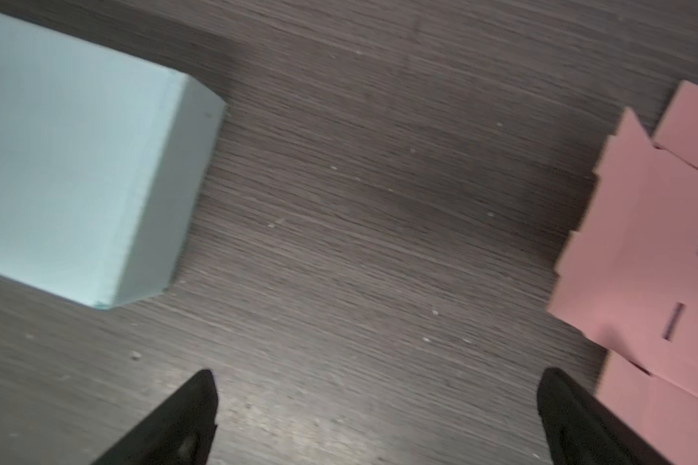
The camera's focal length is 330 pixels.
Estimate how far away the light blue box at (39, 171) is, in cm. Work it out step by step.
Real size ≈ 10.2 cm
Opposite edges: (6, 276), (82, 40)
Apparent size = √((82 - 6)² + (276 - 40)²) = 248 px
Depth = focal length · real size / apparent size = 330 · 10.2 / 248 = 13.6 cm
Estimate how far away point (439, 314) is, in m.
0.18
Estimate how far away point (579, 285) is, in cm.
15.1
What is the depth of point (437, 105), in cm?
18.3
